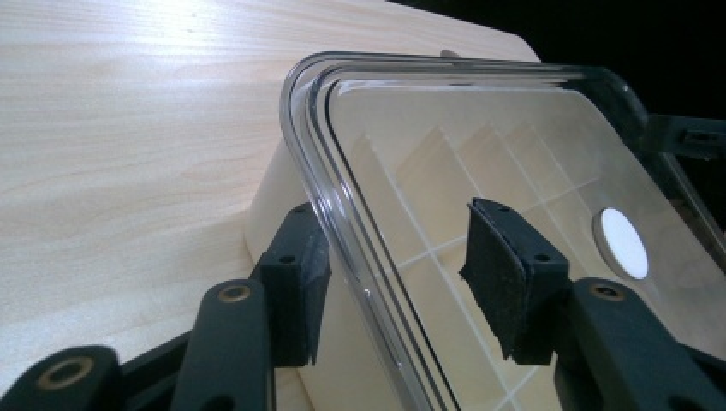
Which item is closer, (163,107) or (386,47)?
(163,107)

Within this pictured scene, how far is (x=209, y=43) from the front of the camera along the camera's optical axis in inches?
8.73

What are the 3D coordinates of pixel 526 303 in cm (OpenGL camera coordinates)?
(3.2, -1.9, -7.2)

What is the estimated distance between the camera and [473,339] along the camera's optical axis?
146 millimetres

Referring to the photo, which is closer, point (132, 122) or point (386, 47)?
point (132, 122)

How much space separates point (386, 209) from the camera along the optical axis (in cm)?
17.1

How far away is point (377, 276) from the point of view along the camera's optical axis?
0.08 m

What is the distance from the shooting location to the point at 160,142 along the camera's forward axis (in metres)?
0.17

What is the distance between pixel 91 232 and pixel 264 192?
0.07 meters

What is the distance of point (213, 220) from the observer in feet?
0.56

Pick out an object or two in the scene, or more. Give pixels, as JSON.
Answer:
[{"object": "lid", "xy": [514, 172]}]

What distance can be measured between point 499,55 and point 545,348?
478 mm

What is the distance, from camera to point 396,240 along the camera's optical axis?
6.54 inches

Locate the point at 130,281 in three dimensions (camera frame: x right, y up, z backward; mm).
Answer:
(-88, -29, -140)

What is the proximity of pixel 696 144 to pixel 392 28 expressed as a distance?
0.26 m

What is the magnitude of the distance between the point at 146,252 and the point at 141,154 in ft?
0.16

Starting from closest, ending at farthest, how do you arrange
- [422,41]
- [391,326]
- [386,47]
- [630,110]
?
[391,326] < [630,110] < [386,47] < [422,41]

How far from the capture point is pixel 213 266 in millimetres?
159
